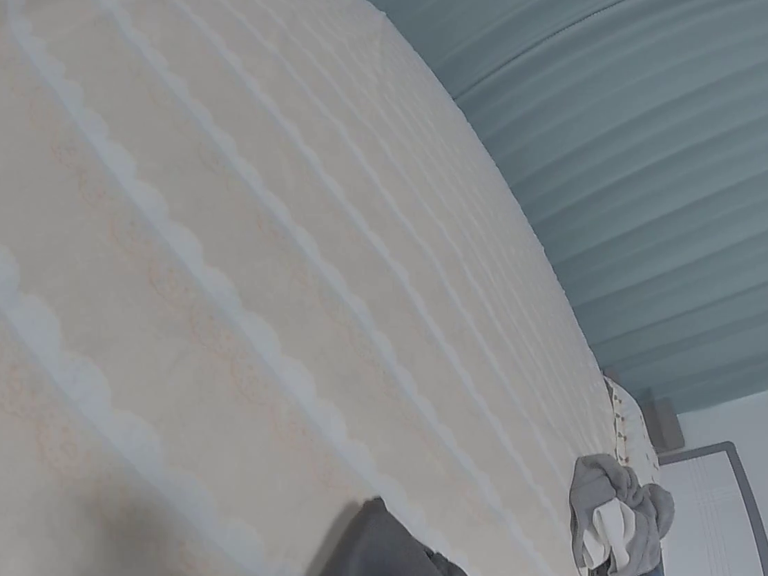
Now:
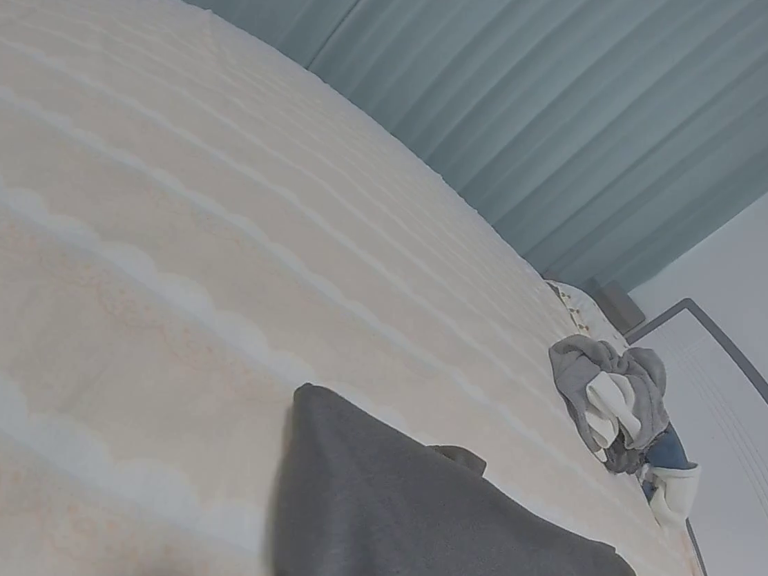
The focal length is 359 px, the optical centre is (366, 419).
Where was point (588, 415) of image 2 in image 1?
[586, 534]
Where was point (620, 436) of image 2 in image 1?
[607, 562]
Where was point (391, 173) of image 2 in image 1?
[498, 245]
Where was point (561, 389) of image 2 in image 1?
[572, 502]
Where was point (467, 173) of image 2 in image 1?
[570, 249]
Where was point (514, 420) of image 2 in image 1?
[515, 529]
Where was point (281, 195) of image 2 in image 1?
[396, 272]
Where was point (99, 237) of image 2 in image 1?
[240, 301]
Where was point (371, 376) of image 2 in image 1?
[414, 474]
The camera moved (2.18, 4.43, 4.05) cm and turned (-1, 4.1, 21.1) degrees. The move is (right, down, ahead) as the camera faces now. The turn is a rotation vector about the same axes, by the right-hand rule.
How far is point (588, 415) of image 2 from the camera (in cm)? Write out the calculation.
Same point in image 1: (586, 534)
Lens distortion: too large to triangulate
Estimated depth ≈ 43.2 cm
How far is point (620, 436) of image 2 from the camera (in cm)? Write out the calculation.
Same point in image 1: (607, 562)
Lens distortion: too large to triangulate
Estimated depth ≈ 42.9 cm
